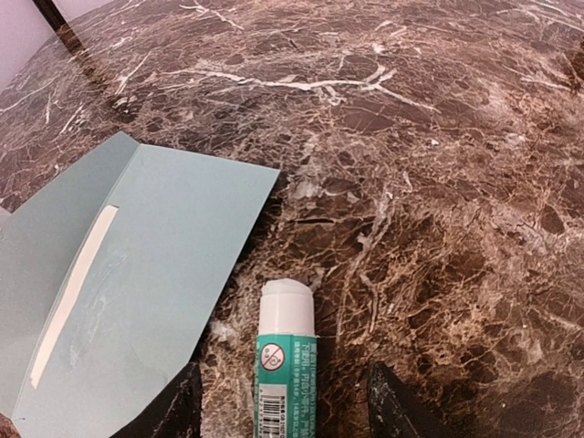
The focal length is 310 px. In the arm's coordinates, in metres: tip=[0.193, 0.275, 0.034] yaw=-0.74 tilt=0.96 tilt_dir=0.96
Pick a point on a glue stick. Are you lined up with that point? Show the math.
Glue stick: pixel (286, 339)
Spot straight below the gripper: (287, 378)
Error right in the picture ≈ 0.000 m
Error up in the picture ≈ 0.013 m
Picture right, in the arm's axes = (cos(yaw), sin(yaw)) = (cos(-0.74), sin(-0.74)) = (0.738, -0.674)
Picture up, in the arm's axes = (-sin(yaw), cos(yaw)) = (0.674, 0.738)
Move = error right × picture right + error up × picture up = 0.000 × (0.738, -0.674) + 0.013 × (0.674, 0.738) = (0.009, 0.010) m
Target = tip + move = (0.193, 0.275) + (0.009, 0.010) = (0.202, 0.285) m
Length of the move = √(0.009² + 0.010²) = 0.013 m
Lined up (within 0.02 m)? 0.013 < 0.02, so yes
